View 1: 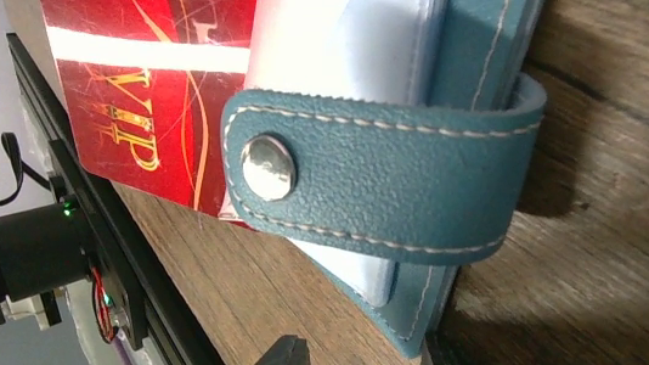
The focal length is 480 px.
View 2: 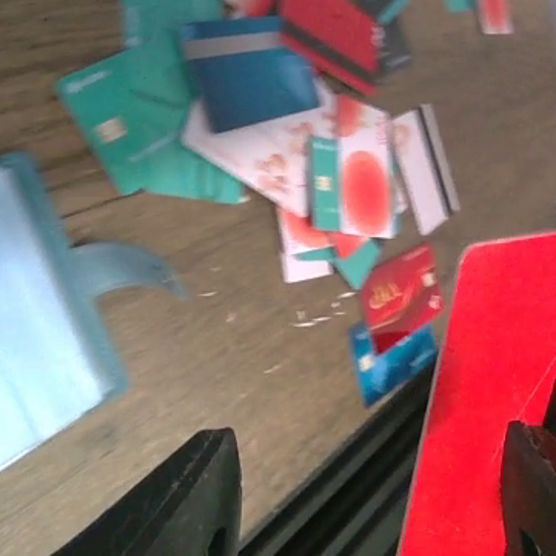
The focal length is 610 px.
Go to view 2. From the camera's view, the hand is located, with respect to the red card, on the left.
